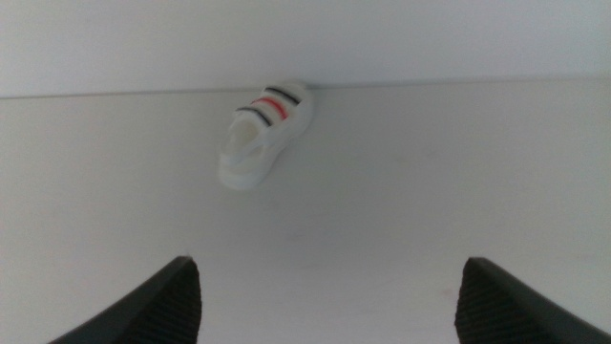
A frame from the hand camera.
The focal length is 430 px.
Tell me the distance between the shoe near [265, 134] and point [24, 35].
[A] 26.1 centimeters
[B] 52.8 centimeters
[A] 26.1 centimeters

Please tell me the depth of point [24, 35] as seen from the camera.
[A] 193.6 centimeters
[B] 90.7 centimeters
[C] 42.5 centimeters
[C] 42.5 centimeters

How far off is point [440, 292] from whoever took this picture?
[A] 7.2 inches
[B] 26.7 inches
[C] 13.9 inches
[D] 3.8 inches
[C] 13.9 inches

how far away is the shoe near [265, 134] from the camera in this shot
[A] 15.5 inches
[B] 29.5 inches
[A] 15.5 inches

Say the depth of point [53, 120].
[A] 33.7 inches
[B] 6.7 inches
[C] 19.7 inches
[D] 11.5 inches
[C] 19.7 inches

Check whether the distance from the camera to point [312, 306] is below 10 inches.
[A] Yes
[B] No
[B] No

